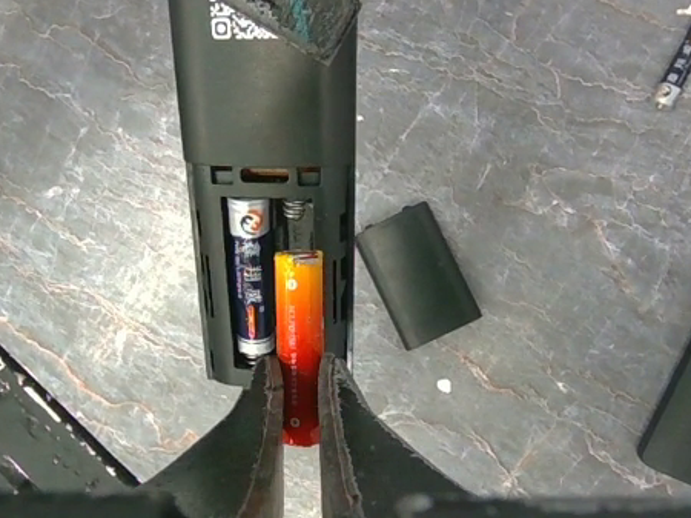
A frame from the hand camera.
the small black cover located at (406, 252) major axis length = 6 cm
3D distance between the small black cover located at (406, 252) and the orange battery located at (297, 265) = 19 cm
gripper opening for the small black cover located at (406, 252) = 4 cm
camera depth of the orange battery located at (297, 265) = 14 cm
